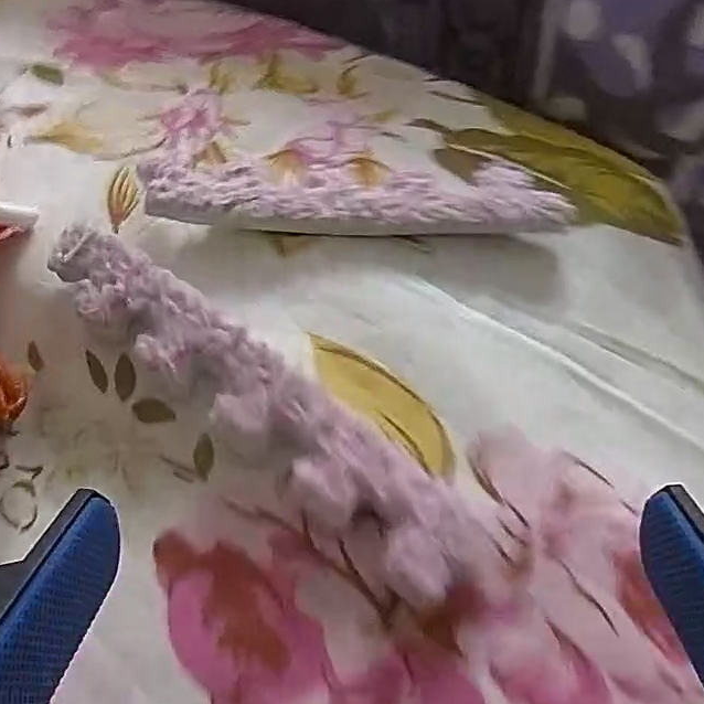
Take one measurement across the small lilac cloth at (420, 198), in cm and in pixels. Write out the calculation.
True size ≈ 13.7 cm
Edges: (146, 192), (570, 202)
Apparent size = sqrt((570 - 146)^2 + (202 - 192)^2) = 424 px
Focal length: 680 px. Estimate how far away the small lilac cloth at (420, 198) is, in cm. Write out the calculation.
Depth = focal length * true size / apparent size = 680 * 13.7 / 424 = 22.0 cm
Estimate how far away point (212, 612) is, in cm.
15.2
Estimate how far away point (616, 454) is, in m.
0.182
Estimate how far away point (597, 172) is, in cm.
26.5
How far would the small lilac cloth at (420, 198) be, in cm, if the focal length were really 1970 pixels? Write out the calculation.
Depth = focal length * true size / apparent size = 1970 * 13.7 / 424 = 63.7 cm
